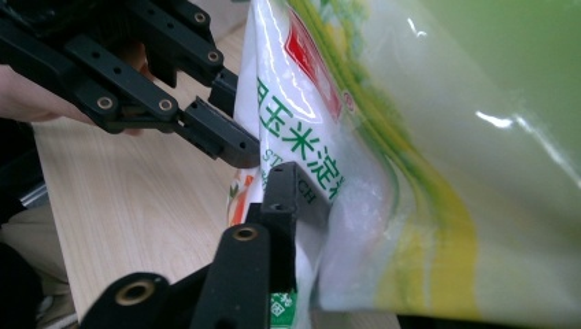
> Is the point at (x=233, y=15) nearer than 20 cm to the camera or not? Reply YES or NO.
NO
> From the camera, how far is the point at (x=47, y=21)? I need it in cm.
11.8 cm
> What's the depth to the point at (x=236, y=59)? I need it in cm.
29.8 cm
